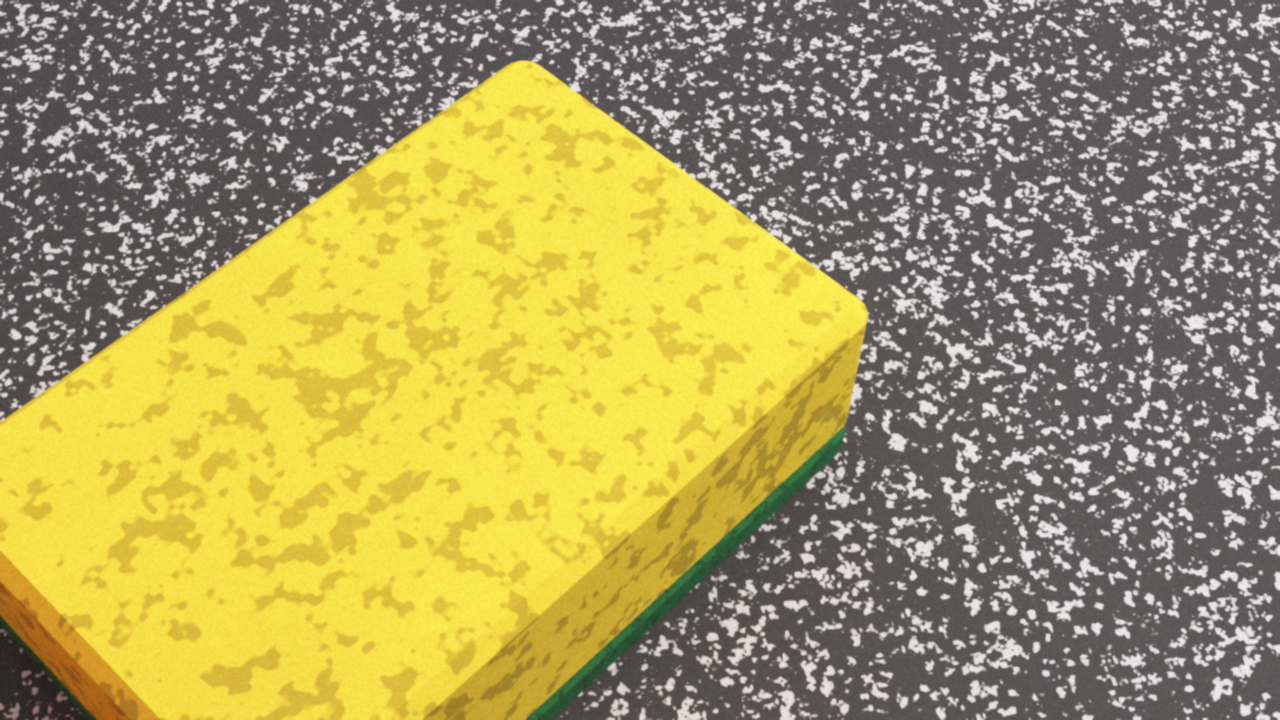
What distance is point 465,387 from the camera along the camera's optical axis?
22.1 cm

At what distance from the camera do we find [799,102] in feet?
0.968

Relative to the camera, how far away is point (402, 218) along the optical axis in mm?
237

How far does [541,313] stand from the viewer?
0.228 meters

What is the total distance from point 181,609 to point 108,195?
0.099 metres

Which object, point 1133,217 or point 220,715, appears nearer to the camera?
point 220,715

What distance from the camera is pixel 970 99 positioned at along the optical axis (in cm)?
29.6

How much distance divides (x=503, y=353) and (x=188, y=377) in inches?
1.51

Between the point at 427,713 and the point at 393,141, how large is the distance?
117mm

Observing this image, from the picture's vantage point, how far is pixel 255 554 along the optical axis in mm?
208

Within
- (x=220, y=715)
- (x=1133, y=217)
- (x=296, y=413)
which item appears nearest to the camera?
(x=220, y=715)

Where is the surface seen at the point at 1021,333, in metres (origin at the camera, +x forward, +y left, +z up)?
(0.269, -0.056, 0.004)

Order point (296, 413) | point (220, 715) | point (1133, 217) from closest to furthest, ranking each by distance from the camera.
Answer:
point (220, 715), point (296, 413), point (1133, 217)

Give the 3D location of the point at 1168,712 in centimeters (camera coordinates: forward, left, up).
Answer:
(23.4, -6.8, -4.5)

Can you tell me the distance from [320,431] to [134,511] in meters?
0.023

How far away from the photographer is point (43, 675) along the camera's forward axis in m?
0.234

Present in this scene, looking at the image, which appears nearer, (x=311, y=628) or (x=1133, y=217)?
(x=311, y=628)

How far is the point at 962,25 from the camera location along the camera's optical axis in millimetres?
306

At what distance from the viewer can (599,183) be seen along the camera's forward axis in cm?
24.1

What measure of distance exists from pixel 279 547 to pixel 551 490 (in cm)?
3.2

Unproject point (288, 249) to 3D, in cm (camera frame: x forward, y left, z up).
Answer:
(23.3, 4.5, 1.4)

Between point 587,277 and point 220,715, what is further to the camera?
point 587,277
